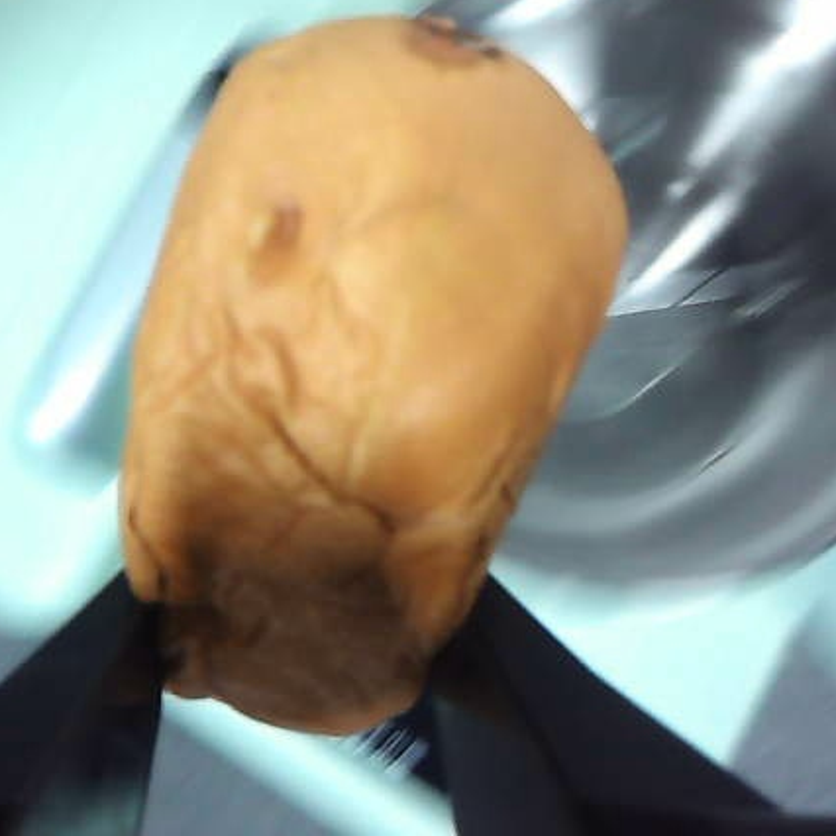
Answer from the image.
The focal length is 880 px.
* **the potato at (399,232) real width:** 0.05 meters
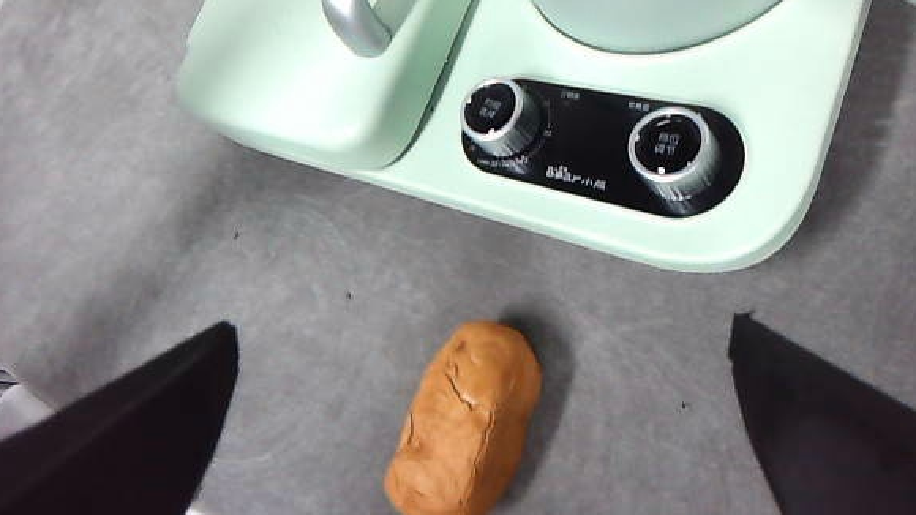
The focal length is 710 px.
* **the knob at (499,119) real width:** 0.04 meters
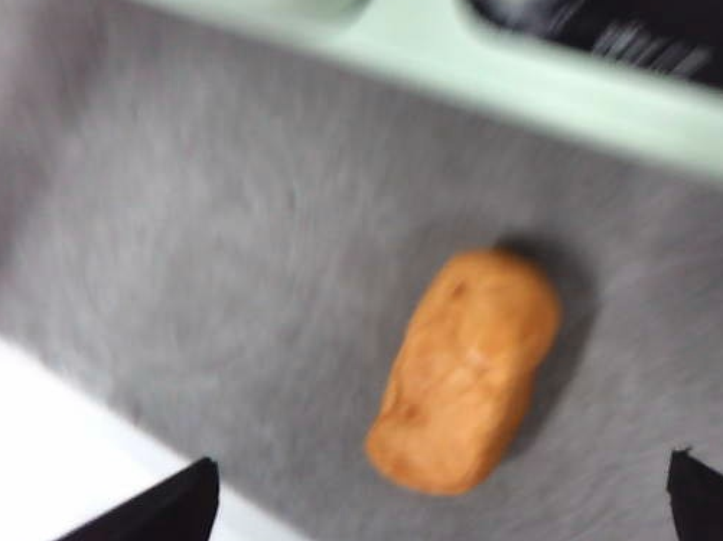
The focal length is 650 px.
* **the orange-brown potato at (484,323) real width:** 0.05 meters
